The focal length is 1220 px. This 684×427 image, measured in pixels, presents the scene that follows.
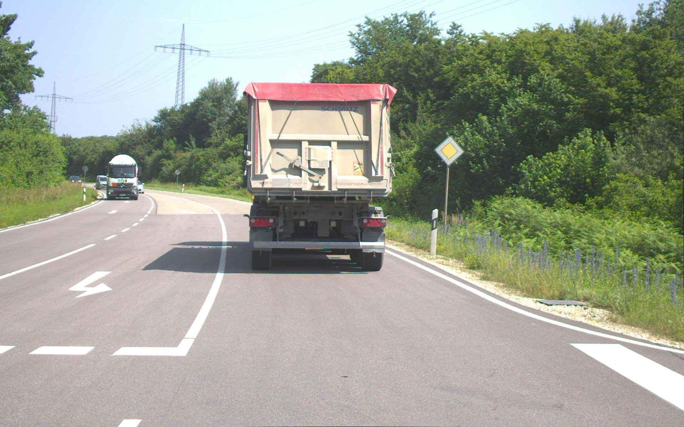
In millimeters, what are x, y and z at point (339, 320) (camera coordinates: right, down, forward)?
(-1, 1324, 14664)

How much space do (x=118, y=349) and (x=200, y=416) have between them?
3.44 metres

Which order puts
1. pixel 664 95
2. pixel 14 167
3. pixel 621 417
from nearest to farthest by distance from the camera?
pixel 621 417
pixel 664 95
pixel 14 167

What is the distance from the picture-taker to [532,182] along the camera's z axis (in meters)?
41.2

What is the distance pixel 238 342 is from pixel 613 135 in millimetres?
32150

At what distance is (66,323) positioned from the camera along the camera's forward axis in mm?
13813

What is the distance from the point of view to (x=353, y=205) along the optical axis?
20915mm

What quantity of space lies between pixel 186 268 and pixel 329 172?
389cm

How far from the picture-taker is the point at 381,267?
2174cm

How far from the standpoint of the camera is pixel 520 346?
12.4 m

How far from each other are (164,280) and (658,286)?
7864 millimetres

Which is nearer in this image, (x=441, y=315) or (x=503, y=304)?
(x=441, y=315)

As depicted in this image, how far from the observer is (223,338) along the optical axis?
501 inches

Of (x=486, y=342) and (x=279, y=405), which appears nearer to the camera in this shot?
(x=279, y=405)

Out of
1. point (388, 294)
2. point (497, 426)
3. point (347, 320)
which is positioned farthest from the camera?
point (388, 294)

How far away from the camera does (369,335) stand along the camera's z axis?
13082 millimetres

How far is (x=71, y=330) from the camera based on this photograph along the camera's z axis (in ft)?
43.6

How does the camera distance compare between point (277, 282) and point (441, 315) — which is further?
point (277, 282)

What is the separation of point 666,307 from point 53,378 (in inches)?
345

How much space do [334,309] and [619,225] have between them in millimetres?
12336

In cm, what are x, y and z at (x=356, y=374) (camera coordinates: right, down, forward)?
(14, 140, 1038)

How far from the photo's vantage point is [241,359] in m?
11.1

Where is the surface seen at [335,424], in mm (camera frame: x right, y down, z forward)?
(-31, 1429, 8153)
